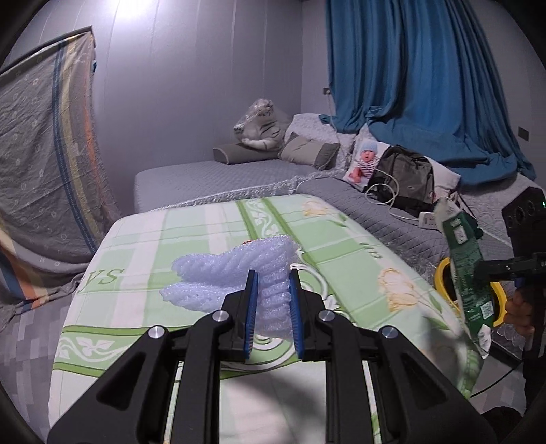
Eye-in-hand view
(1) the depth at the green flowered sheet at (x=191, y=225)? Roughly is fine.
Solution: Approximately 53 centimeters
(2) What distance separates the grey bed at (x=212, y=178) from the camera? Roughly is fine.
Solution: Approximately 137 centimeters
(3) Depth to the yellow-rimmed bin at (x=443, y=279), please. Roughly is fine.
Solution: Approximately 41 centimeters
